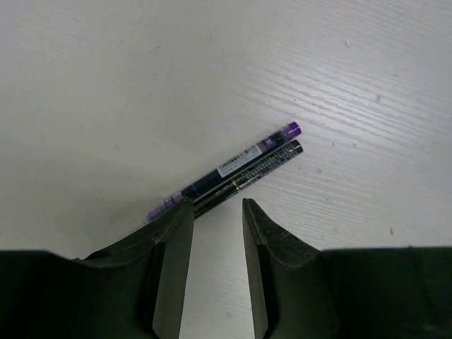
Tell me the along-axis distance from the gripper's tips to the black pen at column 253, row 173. 30 mm
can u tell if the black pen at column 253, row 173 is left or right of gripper Right
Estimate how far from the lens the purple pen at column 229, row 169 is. 179 mm
